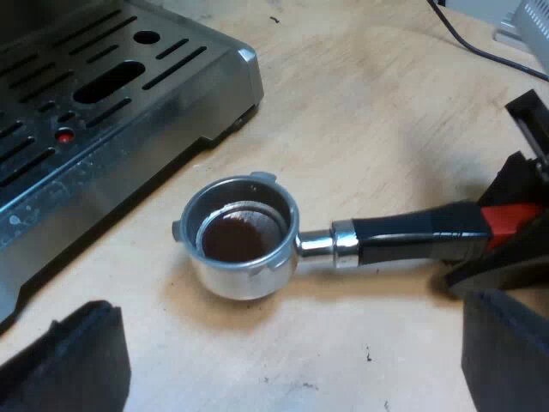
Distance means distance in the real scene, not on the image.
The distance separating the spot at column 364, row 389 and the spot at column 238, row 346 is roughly seven centimetres.
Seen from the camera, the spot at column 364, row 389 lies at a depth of twenty-seven centimetres.
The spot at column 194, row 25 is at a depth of thirty-nine centimetres.
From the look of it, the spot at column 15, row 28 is thirty-five centimetres from the camera.
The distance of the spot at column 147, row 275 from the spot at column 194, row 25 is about twenty centimetres.
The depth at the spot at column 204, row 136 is thirty-six centimetres.
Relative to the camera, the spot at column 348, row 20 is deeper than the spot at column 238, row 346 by twenty-six centimetres.
